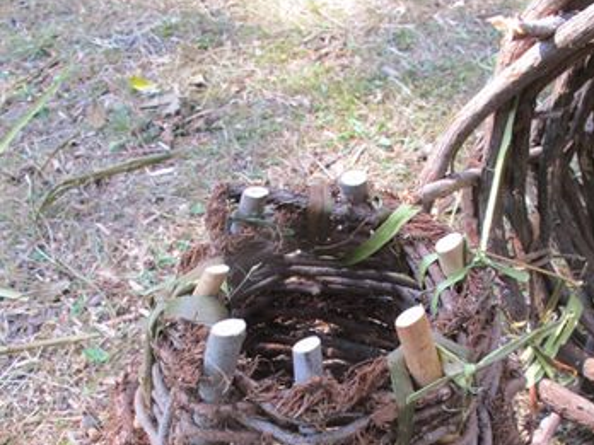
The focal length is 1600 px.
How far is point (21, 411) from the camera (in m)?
1.703
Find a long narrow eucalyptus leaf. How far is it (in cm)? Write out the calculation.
Pixel: (497, 178)
Endpoints: (482, 249), (516, 101)
Span in the image = sqrt((516 - 482)^2 + (249 - 101)^2) = 152 px
Physical span ≈ 14.1 cm
Distance = focal length * physical span / span in the image = 1600 * 14.1 / 152 = 148.4 cm
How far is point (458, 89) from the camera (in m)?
2.170
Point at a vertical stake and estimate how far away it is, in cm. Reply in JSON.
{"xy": [301, 375], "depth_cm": 112.5}
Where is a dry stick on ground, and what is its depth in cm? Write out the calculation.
Pixel: (101, 176)
Endpoints: (40, 202), (174, 152)
Span in the image = sqrt((174 - 40)^2 + (202 - 152)^2) = 143 px
Physical span ≈ 18.4 cm
Distance = focal length * physical span / span in the image = 1600 * 18.4 / 143 = 205.9 cm
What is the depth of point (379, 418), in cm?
111.3
